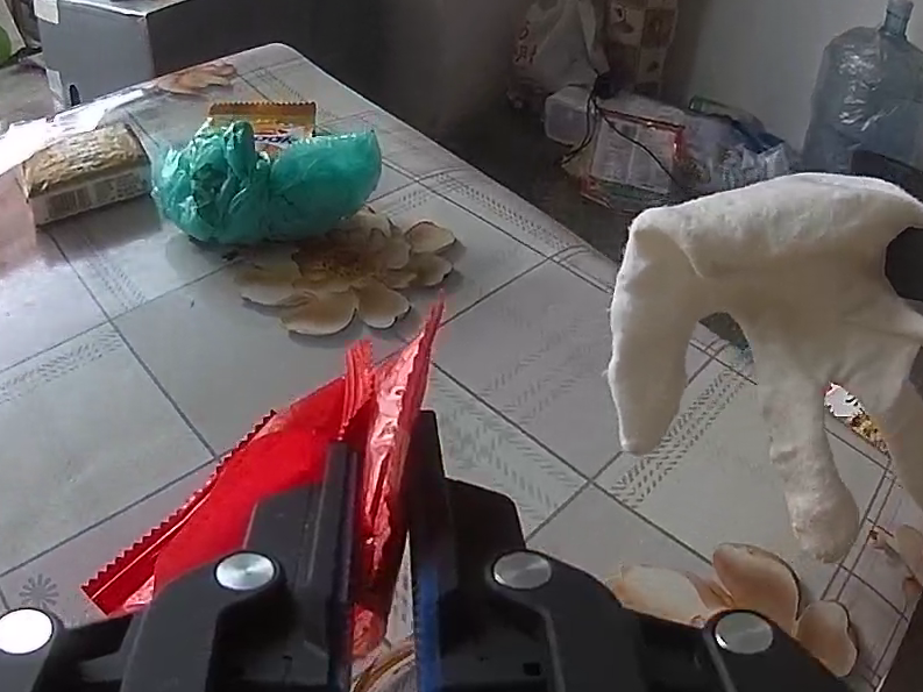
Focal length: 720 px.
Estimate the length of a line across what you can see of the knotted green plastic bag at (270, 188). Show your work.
Physical span ≈ 11.7 cm
Edge pixels: (150, 177), (369, 198)
Span in the image = sqrt((369 - 150)^2 + (198 - 177)^2) = 220 px
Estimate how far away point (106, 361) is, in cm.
29.6
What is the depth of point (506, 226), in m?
0.390
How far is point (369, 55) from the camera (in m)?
1.481
